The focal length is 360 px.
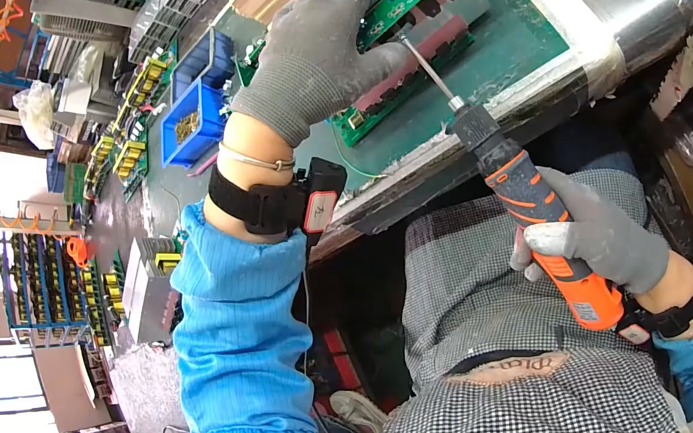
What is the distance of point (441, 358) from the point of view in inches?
16.35

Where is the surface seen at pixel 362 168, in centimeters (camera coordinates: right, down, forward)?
(1.7, -5.2, 38.5)

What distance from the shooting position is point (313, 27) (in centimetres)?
23.0

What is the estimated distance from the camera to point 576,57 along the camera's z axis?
0.804 ft

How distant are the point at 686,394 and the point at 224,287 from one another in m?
0.44

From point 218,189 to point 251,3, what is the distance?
0.34 m

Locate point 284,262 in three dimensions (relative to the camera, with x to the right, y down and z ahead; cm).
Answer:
(-4.7, 3.4, 26.2)

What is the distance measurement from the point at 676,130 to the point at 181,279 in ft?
2.55

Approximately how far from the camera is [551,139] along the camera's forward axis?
0.49 metres

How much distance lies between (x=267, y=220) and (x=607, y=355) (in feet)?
0.97

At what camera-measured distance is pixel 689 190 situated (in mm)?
445

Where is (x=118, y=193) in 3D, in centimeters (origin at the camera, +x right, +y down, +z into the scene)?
(-65.3, -4.9, 86.5)

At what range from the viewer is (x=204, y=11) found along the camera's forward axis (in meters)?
0.66

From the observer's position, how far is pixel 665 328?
0.22 metres

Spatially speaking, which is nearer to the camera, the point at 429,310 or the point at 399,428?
the point at 399,428

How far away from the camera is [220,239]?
23.7 cm

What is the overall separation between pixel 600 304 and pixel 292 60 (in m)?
0.31

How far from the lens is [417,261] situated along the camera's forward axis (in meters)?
0.53

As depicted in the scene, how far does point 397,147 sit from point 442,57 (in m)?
0.10
